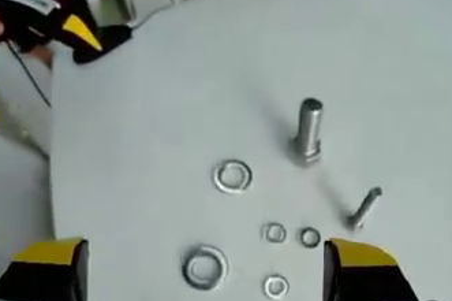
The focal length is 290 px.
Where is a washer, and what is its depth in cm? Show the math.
Position in the image: (231, 175)
Endpoints: (213, 175), (251, 175)
Apparent size = 251 - 213 = 38 px
Actual size ≈ 3.5 cm
Distance = focal length · actual size / apparent size = 290 · 3.5 / 38 = 26.7 cm
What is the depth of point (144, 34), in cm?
48.0
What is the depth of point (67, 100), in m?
0.39
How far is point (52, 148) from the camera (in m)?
0.33
